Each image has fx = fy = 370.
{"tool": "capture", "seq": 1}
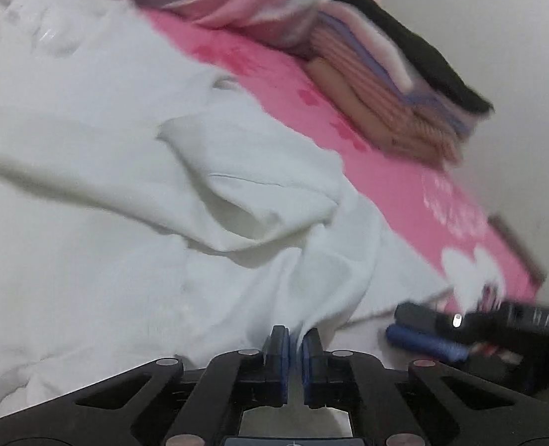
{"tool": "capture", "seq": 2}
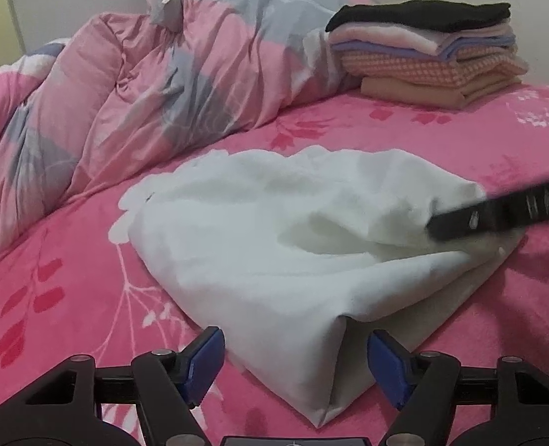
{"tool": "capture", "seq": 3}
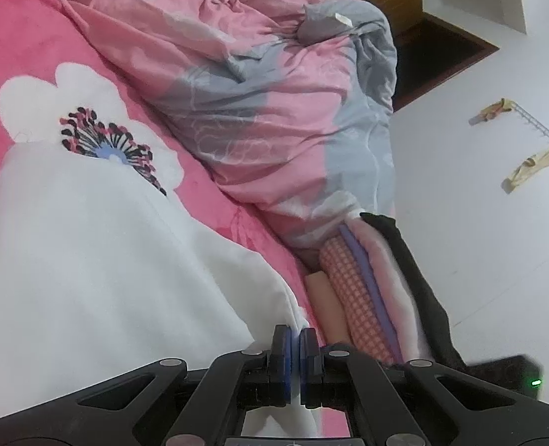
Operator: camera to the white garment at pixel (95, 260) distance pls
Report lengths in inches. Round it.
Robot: Maybe 5 in.
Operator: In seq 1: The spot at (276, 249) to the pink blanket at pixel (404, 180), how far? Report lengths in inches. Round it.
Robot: That's roughly 12 in.
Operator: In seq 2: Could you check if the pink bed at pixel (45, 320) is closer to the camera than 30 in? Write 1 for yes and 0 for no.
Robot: 1
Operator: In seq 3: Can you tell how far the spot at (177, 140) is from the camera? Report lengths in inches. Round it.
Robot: 18 in from the camera.
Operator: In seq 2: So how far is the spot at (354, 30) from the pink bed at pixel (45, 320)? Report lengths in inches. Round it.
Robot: Approximately 24 in.
